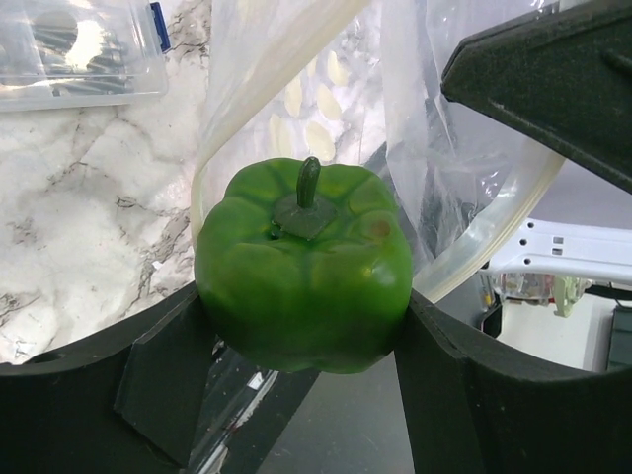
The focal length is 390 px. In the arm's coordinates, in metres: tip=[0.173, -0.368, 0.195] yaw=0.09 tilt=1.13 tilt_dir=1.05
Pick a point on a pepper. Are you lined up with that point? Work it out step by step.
Pepper: pixel (303, 259)
Where the gripper would land if it went straight down: (110, 262)
Gap right in the image ~ -0.033 m (measured parallel to the ground, though from here the point appears right of the landing spot)
Gap up in the image ~ 0.016 m
Image right, in the arm's axes = (cos(yaw), sin(yaw)) = (cos(0.09), sin(0.09)) = (0.996, 0.090)
Image up, in the arm's axes = (-sin(yaw), cos(yaw)) = (-0.090, 0.996)
Move = gap right * image right + gap up * image up = -0.033 * (0.996, 0.090) + 0.016 * (-0.090, 0.996) = (-0.034, 0.013) m
Target = tip + move = (0.173, -0.368) + (-0.034, 0.013) = (0.139, -0.355) m
Distance to move = sqrt((-0.034)**2 + 0.013**2) = 0.036 m
Lined up (within 0.02 m)? 0.036 >= 0.02, so no
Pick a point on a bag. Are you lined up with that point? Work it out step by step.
Bag: pixel (328, 79)
Where the gripper would land if it went straight down: (110, 262)
Gap right in the image ~ 0.226 m
Gap up in the image ~ 0.184 m
Image right, in the arm's axes = (cos(yaw), sin(yaw)) = (cos(0.09), sin(0.09)) = (0.996, 0.090)
Image up, in the arm's axes = (-sin(yaw), cos(yaw)) = (-0.090, 0.996)
Move = gap right * image right + gap up * image up = 0.226 * (0.996, 0.090) + 0.184 * (-0.090, 0.996) = (0.209, 0.204) m
Target = tip + move = (0.173, -0.368) + (0.209, 0.204) = (0.382, -0.164) m
Distance to move = sqrt(0.209**2 + 0.204**2) = 0.292 m
Lined up (within 0.02 m)? 0.292 >= 0.02, so no
